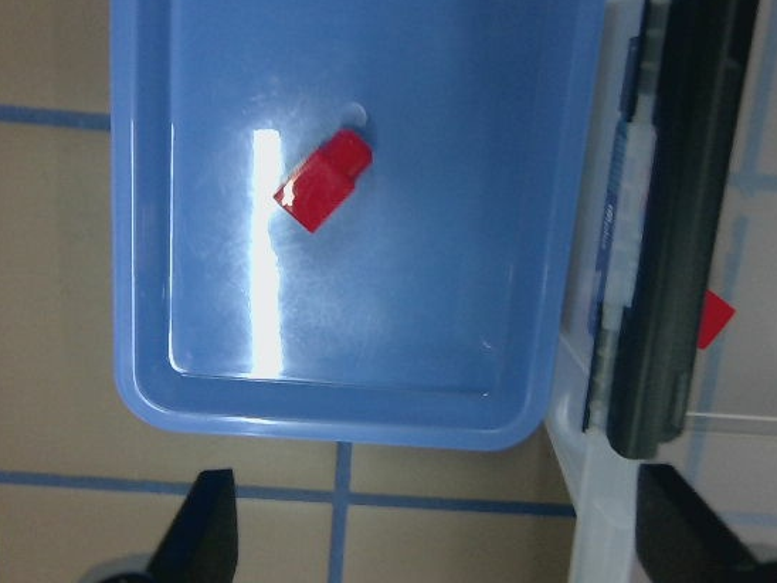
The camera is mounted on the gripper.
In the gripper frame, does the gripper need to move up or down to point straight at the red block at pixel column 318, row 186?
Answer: Up
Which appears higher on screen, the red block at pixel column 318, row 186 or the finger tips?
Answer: The red block at pixel column 318, row 186
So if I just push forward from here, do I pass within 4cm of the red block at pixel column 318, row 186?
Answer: No
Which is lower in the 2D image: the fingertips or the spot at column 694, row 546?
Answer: The spot at column 694, row 546
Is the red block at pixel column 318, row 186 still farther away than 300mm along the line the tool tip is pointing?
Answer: No
